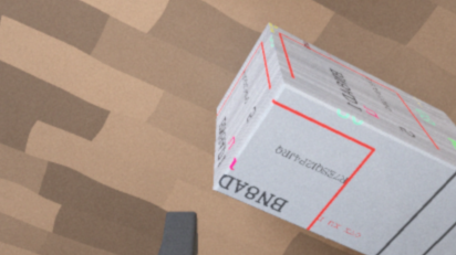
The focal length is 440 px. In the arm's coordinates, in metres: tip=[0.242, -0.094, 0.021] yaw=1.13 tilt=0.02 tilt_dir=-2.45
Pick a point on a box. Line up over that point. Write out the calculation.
Box: pixel (351, 158)
Where the gripper would land: (370, 169)
Gap right in the picture ≈ -0.006 m
Gap up in the picture ≈ 0.004 m
Picture right, in the arm's axes = (cos(yaw), sin(yaw)) = (cos(1.13), sin(1.13)) = (0.427, 0.904)
Picture up, in the arm's axes = (-sin(yaw), cos(yaw)) = (-0.904, 0.427)
Move = gap right * picture right + gap up * picture up = -0.006 * (0.427, 0.904) + 0.004 * (-0.904, 0.427) = (-0.006, -0.004) m
New position = tip + move = (0.242, -0.094) + (-0.006, -0.004) = (0.236, -0.098) m
Distance to move = sqrt((-0.006)^2 + (-0.004)^2) = 0.007 m
Already lined up (within 0.02 m)? 0.007 < 0.02, so yes
